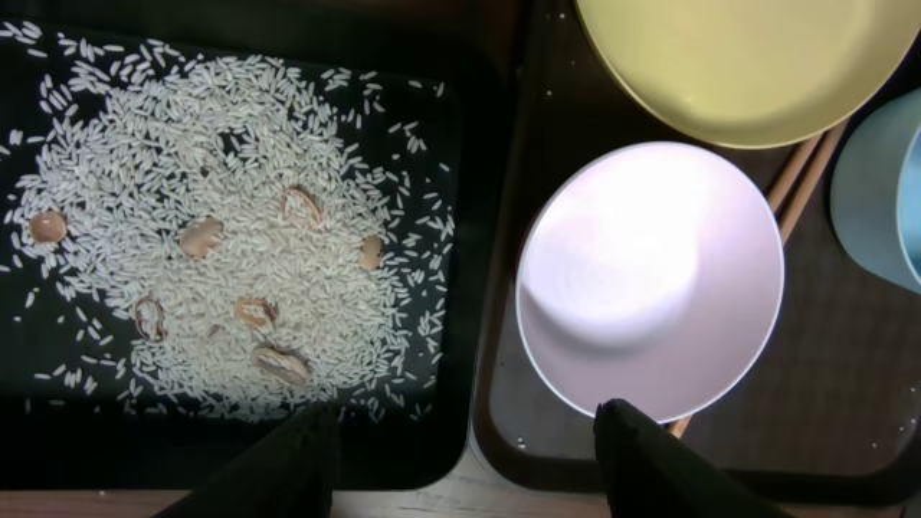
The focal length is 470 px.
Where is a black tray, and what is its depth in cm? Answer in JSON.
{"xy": [75, 448], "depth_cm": 19.4}
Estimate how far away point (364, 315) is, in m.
0.220
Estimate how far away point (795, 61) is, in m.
0.233
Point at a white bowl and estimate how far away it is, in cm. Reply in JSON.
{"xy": [651, 282], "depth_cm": 24.0}
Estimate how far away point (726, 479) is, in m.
0.061
